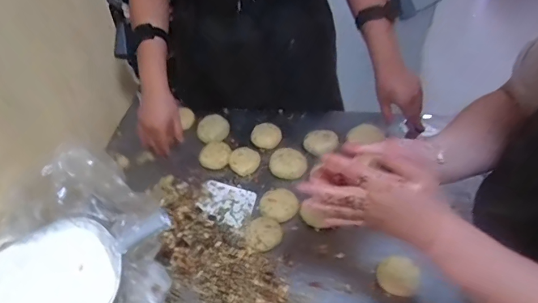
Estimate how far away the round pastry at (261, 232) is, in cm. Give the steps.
Edge pixels: (244, 234), (283, 234)
Actual span: about 6.9 cm
Apparent span = 283 - 244 = 39 px
Focal length: about 430 px
Depth = focal length * actual span / apparent span = 430 * 6.9 / 39 = 76.1 cm
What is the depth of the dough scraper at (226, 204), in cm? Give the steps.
Edge pixels: (198, 198), (251, 215)
Actual span: about 10.8 cm
Apparent span = sqrt((251 - 198)^2 + (215 - 198)^2) = 56 px
Depth = focal length * actual span / apparent span = 430 * 10.8 / 56 = 82.9 cm
